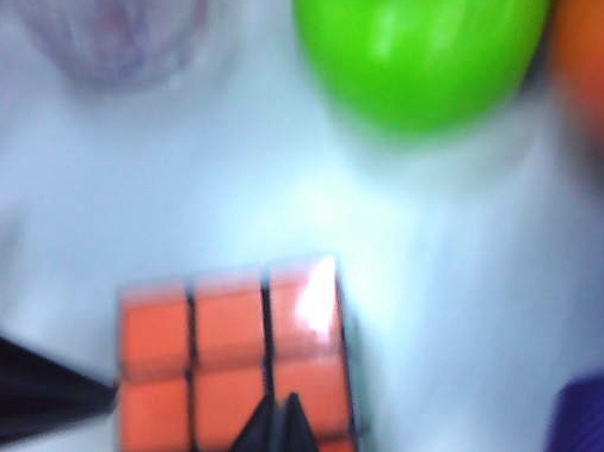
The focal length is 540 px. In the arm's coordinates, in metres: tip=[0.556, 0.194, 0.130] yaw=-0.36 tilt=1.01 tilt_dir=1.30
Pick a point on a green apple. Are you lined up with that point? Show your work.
Green apple: at (423, 2)
Spot straight below the gripper: (317, 419)
Gap right in the image ≈ 0.031 m
Gap up in the image ≈ 0.107 m
Image right, in the arm's axes = (cos(yaw), sin(yaw)) = (cos(-0.36), sin(-0.36)) = (0.936, -0.352)
Image up, in the arm's axes = (-sin(yaw), cos(yaw)) = (0.352, 0.936)
Move = gap right × image right + gap up × image up = 0.031 × (0.936, -0.352) + 0.107 × (0.352, 0.936) = (0.067, 0.089) m
New position = tip + move = (0.556, 0.194) + (0.067, 0.089) = (0.623, 0.283) m
Distance to move = √(0.067² + 0.089²) = 0.111 m
Lined up (within 0.02 m)? 0.111 ≥ 0.02, so no
